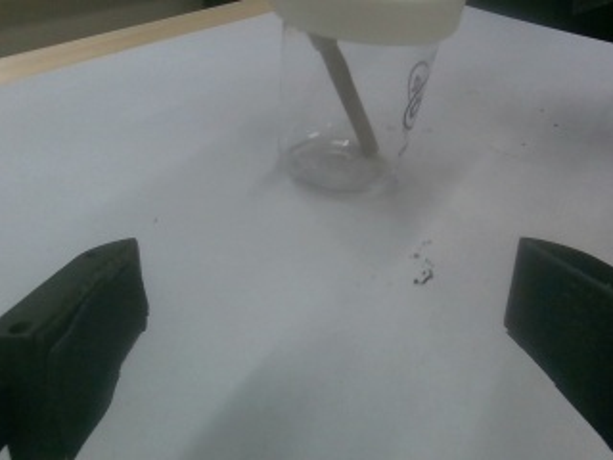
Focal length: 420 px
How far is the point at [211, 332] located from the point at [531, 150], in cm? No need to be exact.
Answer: about 24cm
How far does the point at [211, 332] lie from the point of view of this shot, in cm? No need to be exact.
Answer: about 16cm
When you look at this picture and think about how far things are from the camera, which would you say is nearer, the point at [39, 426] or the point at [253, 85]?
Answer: the point at [39, 426]
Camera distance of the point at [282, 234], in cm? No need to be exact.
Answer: about 21cm
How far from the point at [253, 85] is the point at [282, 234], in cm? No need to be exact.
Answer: about 16cm
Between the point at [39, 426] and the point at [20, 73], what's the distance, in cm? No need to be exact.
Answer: about 39cm
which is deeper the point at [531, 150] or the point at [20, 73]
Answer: the point at [20, 73]
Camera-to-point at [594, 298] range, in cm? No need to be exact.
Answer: about 7cm
